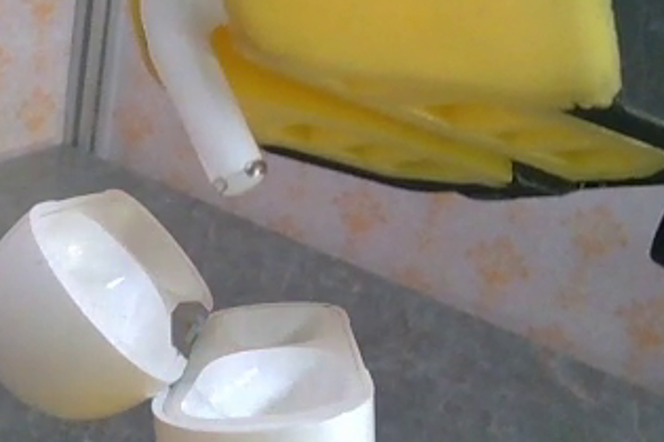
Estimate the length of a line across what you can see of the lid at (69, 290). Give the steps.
Real size ≈ 2.0 cm
Edges: (11, 227), (161, 390)
Apparent size = sqrt((161 - 11)^2 + (390 - 227)^2) = 222 px
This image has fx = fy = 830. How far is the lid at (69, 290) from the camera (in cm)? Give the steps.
Distance from the camera = focal length * real size / apparent size = 830 * 2.0 / 222 = 7.5 cm
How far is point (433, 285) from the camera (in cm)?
81.0
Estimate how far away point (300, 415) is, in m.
0.073
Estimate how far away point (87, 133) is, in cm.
94.3
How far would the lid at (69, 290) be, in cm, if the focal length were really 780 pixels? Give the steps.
Distance from the camera = focal length * real size / apparent size = 780 * 2.0 / 222 = 7.0 cm
